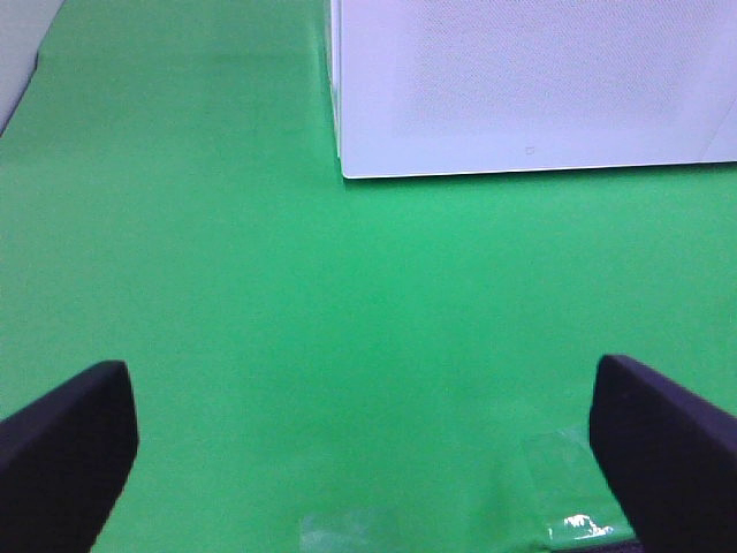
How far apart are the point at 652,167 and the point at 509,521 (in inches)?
15.56

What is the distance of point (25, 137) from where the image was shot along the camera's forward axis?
595 mm

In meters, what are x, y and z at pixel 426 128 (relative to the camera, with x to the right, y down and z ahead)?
(0.054, -0.110, 0.507)

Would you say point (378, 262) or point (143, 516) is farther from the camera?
point (378, 262)

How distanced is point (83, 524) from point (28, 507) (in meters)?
0.018

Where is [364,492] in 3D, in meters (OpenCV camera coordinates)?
(-0.001, 0.148, 0.352)

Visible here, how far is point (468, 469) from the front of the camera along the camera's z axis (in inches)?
14.30

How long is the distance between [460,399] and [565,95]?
11.03 inches

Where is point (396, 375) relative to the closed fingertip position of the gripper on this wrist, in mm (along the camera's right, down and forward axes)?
(22, 57, 288)

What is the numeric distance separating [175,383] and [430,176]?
12.01 inches

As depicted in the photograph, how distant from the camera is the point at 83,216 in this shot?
20.36 inches

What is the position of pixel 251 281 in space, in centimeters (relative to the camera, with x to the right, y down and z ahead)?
(-9.4, 2.5, 46.7)

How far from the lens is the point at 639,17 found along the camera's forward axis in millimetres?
452

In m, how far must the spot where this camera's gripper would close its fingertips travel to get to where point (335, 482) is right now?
0.261

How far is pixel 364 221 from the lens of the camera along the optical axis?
1.698 ft

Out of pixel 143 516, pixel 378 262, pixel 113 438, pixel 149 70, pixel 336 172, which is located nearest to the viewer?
pixel 113 438

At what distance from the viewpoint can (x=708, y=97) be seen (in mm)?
513

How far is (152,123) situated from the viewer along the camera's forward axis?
616 mm

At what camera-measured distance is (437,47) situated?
17.80 inches

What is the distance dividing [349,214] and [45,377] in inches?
10.66

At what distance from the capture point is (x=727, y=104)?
0.520 m

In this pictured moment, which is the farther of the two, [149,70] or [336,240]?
[149,70]

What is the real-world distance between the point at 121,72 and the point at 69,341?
0.392 metres

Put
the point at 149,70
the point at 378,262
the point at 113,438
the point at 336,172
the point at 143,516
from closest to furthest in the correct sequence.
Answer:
the point at 113,438
the point at 143,516
the point at 378,262
the point at 336,172
the point at 149,70

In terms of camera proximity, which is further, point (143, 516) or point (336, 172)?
point (336, 172)

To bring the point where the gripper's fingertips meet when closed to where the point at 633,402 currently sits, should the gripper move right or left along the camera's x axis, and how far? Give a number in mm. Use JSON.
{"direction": "right", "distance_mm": 49}

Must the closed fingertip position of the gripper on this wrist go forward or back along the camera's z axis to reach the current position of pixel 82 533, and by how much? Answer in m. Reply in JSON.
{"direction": "back", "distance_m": 0.021}
